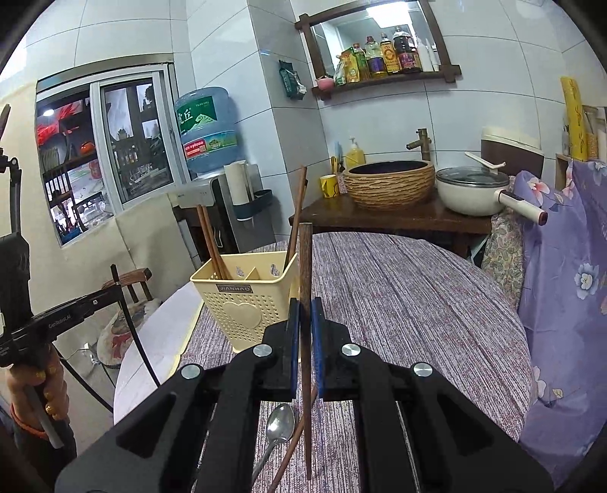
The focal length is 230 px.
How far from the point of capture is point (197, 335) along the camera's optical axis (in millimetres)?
401

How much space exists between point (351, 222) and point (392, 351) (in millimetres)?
587

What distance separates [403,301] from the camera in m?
0.382

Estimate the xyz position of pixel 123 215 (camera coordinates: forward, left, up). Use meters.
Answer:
(0.806, 0.804, 0.130)

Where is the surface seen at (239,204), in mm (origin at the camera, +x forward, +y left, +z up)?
(887, 254, 160)

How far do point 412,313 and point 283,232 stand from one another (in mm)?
853

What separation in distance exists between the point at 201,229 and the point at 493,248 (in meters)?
1.194

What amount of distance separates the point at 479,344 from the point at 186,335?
0.521 meters

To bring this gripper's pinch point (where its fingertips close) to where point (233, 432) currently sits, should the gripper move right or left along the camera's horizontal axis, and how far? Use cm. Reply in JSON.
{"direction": "left", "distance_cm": 1.9}

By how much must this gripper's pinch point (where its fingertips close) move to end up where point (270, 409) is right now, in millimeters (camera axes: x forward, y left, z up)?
(117, 44, -176)

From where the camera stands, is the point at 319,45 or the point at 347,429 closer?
the point at 347,429

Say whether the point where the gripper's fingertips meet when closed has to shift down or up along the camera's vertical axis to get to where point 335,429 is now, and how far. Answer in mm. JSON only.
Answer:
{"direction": "down", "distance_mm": 177}

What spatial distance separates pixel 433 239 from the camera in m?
0.720

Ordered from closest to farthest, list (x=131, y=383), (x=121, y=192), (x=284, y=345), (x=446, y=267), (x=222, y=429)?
(x=222, y=429) → (x=284, y=345) → (x=131, y=383) → (x=446, y=267) → (x=121, y=192)

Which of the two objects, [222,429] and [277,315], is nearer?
[222,429]

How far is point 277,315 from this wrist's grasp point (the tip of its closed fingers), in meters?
0.158

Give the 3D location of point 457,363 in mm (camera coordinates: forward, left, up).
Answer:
(236, -208, -160)

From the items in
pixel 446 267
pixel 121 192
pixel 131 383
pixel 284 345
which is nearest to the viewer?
pixel 284 345

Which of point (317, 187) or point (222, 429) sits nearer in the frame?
point (222, 429)

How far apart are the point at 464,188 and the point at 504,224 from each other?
7.32 inches

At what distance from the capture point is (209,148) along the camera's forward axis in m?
0.857

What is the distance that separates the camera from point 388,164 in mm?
990

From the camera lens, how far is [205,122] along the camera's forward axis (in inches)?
31.77

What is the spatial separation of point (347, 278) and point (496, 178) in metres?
0.582

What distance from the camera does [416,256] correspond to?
1.637 ft

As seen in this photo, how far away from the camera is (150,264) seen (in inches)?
36.61

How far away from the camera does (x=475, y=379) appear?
202 millimetres
